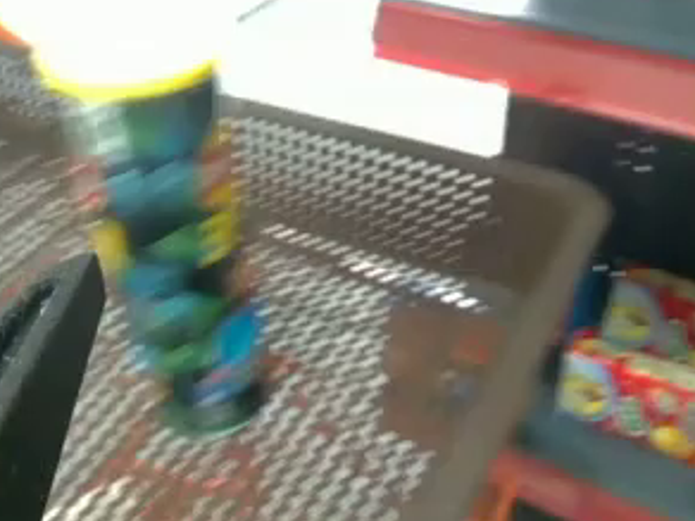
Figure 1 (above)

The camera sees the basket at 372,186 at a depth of 20.6 inches.
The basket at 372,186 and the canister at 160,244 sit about 8.0 inches from each other.
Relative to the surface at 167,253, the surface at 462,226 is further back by 5.9 inches.
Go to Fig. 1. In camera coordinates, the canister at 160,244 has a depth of 13.8 inches.
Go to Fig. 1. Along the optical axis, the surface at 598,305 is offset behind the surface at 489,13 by 10.4 inches.
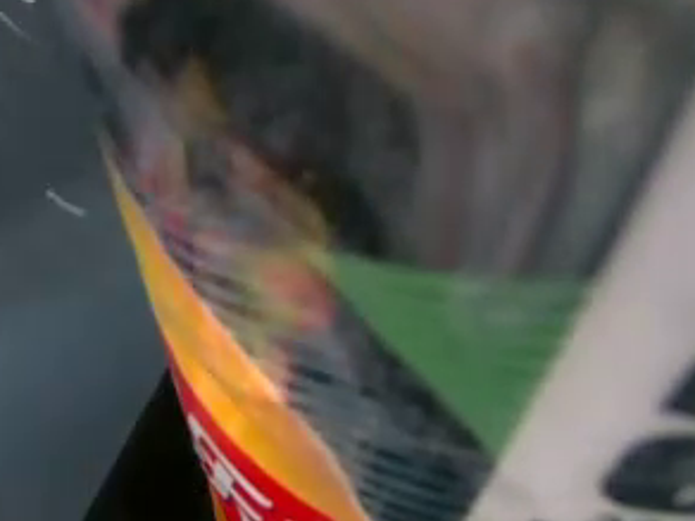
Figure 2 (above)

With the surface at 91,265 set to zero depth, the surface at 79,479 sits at -3.5 inches.
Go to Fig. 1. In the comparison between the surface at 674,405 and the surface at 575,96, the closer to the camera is the surface at 575,96.
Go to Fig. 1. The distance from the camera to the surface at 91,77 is 12.0 inches.
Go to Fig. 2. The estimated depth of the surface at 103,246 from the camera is 17.9 inches.
